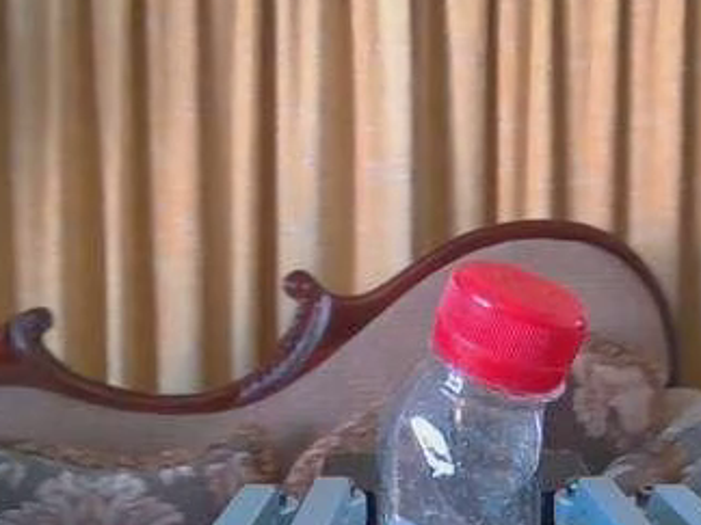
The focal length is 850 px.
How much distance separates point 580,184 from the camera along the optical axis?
2335 mm

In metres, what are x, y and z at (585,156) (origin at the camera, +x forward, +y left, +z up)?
(2.331, -0.658, 0.297)

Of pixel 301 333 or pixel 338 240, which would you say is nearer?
pixel 301 333

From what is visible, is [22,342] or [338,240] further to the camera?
[338,240]

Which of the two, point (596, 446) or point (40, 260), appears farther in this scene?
point (40, 260)

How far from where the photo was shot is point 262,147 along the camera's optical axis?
231.4 cm

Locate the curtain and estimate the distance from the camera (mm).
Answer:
[269, 37], 2304 mm

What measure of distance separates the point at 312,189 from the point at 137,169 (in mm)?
479

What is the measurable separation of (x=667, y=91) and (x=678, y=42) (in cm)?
14.0

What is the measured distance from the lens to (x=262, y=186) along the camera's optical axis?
2.320 m

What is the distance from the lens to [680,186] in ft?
7.566

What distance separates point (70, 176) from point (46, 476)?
39.86 inches

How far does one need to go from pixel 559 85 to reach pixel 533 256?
30.90 inches

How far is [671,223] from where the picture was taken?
2.308 meters

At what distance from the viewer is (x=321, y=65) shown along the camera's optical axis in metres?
2.285

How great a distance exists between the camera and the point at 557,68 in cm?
232.0

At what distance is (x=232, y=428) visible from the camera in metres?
1.733

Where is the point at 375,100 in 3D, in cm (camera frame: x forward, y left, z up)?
(227.2, -7.0, 43.4)
